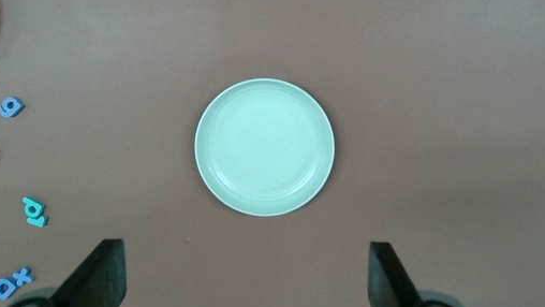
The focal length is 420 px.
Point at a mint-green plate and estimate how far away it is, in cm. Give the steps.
Pixel: (266, 148)
Endpoints: (194, 147), (335, 147)
Size in pixels = 335 - 194 = 141 px
Real size ≈ 20.0 cm
Depth = focal length * real size / size in pixels = 420 * 20.0 / 141 = 59.6 cm
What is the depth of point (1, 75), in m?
0.615
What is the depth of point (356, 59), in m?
0.600
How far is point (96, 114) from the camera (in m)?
0.617
